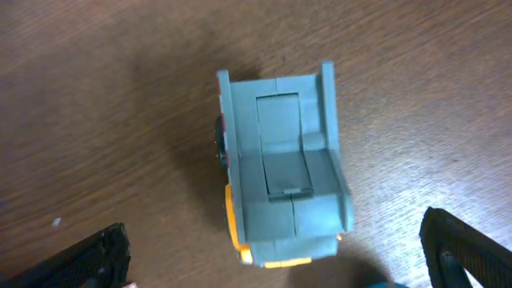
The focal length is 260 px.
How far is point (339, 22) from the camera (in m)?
0.168
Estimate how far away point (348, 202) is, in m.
0.096
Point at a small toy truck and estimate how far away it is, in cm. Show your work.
Position in the image: (289, 200)
Edges: (227, 172), (339, 156)
Apparent size = sqrt((339 - 227)^2 + (172 - 156)^2) = 113 px
True size: about 4.6 cm
Distance = focal length * true size / apparent size = 260 * 4.6 / 113 = 10.6 cm
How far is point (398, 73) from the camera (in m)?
0.172
